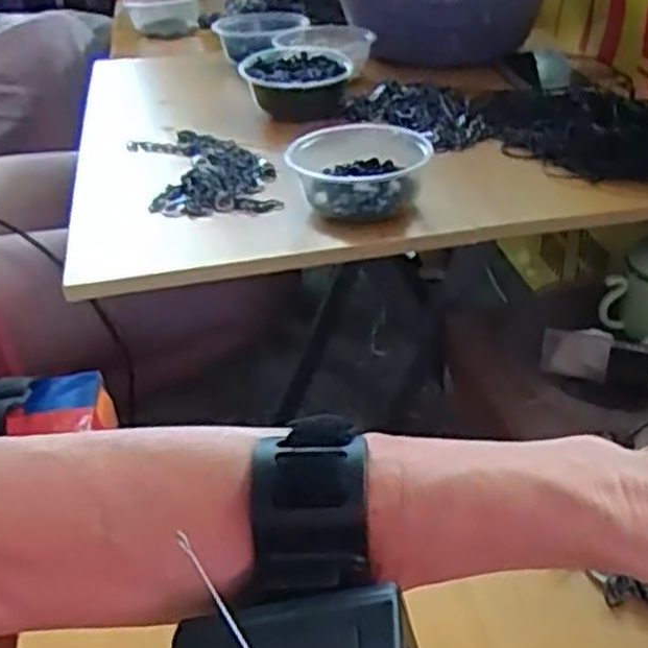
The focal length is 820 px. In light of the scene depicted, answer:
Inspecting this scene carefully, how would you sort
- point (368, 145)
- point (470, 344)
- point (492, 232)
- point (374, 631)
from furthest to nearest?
1. point (470, 344)
2. point (368, 145)
3. point (492, 232)
4. point (374, 631)

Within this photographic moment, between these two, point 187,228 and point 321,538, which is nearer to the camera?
point 321,538

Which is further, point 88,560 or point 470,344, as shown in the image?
point 470,344

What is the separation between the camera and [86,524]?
258 millimetres

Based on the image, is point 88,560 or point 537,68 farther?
point 537,68

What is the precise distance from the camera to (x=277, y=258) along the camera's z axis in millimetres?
610

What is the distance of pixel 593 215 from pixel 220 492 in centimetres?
47.3

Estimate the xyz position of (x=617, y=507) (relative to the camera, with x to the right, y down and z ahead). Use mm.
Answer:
(91, 57, 240)

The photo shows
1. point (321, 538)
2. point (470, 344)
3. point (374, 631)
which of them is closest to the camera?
point (374, 631)

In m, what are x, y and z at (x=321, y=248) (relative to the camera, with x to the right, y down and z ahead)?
(0.000, -0.054, 0.617)

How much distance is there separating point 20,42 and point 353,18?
651mm

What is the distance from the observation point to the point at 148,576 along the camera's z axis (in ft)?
0.854

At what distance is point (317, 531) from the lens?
0.839 feet

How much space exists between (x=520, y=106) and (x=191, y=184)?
0.339 metres

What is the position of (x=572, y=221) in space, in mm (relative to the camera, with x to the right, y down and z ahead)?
(198, -82, 639)

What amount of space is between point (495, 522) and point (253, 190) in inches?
20.15

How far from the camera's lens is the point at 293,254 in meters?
0.612

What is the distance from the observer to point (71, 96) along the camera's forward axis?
4.777ft

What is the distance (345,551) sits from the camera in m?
0.256

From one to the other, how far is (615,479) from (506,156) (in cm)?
53.2

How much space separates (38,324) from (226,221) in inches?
12.34

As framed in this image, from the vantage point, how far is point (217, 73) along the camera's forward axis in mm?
1008

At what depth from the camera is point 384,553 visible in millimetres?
256
